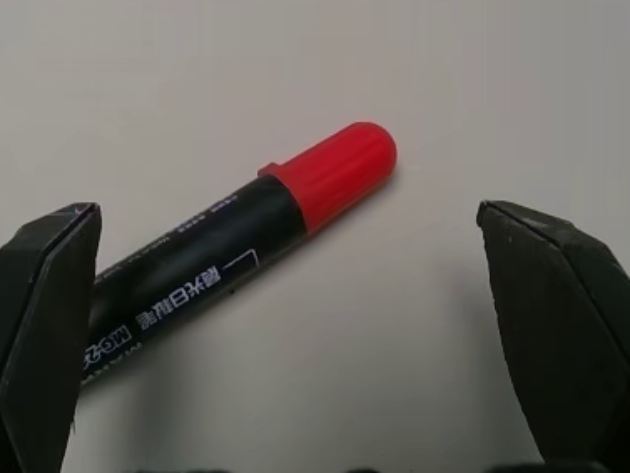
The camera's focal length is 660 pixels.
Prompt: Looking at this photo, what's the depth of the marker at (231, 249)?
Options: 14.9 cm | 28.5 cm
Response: 14.9 cm

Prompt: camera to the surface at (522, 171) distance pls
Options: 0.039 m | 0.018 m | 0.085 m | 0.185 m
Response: 0.185 m

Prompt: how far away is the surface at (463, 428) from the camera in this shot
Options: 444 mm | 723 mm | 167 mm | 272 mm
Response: 167 mm

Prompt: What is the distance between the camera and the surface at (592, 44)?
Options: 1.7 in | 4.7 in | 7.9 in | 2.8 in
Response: 7.9 in

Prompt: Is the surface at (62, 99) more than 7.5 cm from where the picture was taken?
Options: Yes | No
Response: Yes

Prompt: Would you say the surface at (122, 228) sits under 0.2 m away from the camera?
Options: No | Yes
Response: Yes

